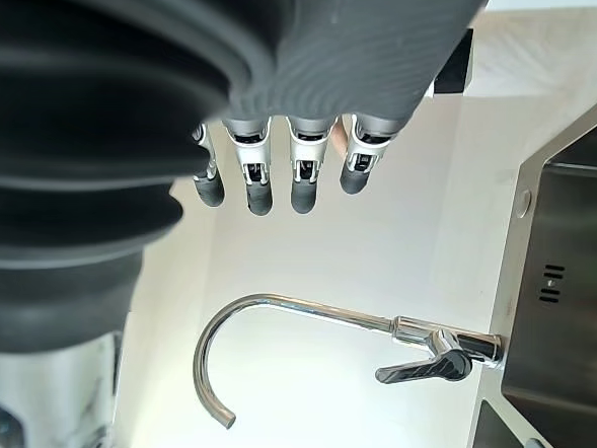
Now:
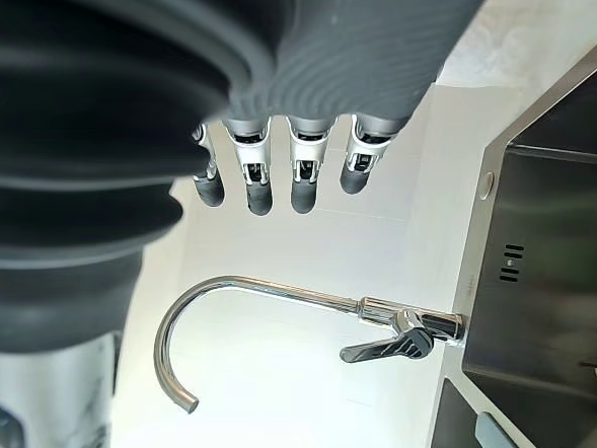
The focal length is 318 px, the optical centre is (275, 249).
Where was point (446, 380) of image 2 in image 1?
[484, 403]
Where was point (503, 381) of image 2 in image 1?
[544, 405]
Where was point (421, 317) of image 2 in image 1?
[457, 338]
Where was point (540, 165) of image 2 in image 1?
[580, 184]
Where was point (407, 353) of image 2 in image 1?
[445, 375]
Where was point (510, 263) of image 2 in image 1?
[550, 283]
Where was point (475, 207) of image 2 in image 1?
[512, 225]
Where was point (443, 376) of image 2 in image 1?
[481, 398]
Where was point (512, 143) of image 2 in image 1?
[550, 161]
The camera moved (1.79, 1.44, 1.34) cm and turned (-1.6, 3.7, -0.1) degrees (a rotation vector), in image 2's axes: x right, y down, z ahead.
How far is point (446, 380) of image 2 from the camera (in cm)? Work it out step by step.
Match in image 1: (484, 403)
Lens distortion: small
Without the rotation = (484, 403) rotated by (1.6, -3.7, 0.1) degrees = (453, 387)
Shift in x = 453 − 446 = 7 px, too small to triangulate
Estimated depth ≈ 46.8 cm
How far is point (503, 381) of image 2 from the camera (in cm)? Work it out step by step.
Match in image 1: (544, 405)
Lens distortion: small
Without the rotation = (544, 405) rotated by (1.6, -3.7, 0.1) degrees = (507, 387)
Shift in y = 387 − 381 = 6 px, too small to triangulate
Estimated depth ≈ 39.5 cm
